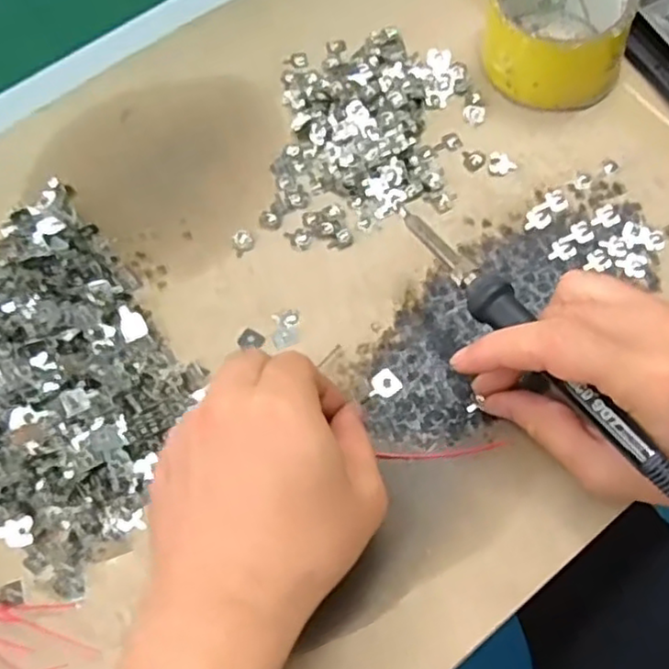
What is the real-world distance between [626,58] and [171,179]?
0.294 meters

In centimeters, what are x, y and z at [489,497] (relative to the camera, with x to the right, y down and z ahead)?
(7.7, 8.1, 31.7)

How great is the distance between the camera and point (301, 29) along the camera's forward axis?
0.473 m

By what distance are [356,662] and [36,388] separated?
0.662 ft

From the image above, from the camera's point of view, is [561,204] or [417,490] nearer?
[417,490]

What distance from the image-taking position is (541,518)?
307mm

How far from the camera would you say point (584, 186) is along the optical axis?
1.284ft

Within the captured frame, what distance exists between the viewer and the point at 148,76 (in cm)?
47.2

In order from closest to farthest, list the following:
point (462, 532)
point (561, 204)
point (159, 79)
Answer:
point (462, 532), point (561, 204), point (159, 79)

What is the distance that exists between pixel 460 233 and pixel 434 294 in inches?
1.64

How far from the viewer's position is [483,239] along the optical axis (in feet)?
1.267

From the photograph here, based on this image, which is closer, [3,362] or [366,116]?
[3,362]

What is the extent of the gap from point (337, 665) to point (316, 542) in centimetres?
8.2

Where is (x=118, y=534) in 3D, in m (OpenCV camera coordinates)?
(-0.103, 0.098, 0.333)

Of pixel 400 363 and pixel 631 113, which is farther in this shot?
pixel 631 113

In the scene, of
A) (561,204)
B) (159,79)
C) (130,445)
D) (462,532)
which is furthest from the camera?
(159,79)

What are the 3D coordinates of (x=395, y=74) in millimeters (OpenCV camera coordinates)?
(41, -159, 434)

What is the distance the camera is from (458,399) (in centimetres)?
34.4

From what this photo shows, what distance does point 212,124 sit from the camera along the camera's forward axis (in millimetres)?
445

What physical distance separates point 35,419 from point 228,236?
0.143 meters

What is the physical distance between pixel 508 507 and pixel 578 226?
0.172 meters

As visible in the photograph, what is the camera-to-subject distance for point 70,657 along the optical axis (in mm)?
305

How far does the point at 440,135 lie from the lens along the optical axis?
0.419 m
